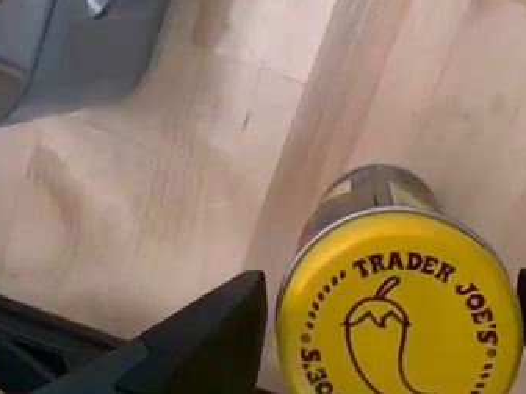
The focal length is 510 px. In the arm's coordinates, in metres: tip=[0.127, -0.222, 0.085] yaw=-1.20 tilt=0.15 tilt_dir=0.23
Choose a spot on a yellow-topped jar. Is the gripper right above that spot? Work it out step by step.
Yellow-topped jar: pixel (401, 313)
Going straight down, the gripper lands at: (384, 294)
Offset right in the picture ~ 0.002 m
Offset up in the picture ~ 0.002 m
Picture right, in the arm's axes = (cos(yaw), sin(yaw)) = (cos(-1.20), sin(-1.20)) = (0.362, -0.932)
Picture up, in the arm's axes = (-sin(yaw), cos(yaw)) = (0.932, 0.362)
Move = offset right * picture right + offset up * picture up = 0.002 * (0.362, -0.932) + 0.002 * (0.932, 0.362) = (0.003, -0.001) m
New position = tip + move = (0.127, -0.222) + (0.003, -0.001) = (0.130, -0.223) m
Distance to move = sqrt(0.003**2 + (-0.001)**2) = 0.003 m
Lined up (within 0.02 m)? 0.003 < 0.02, so yes
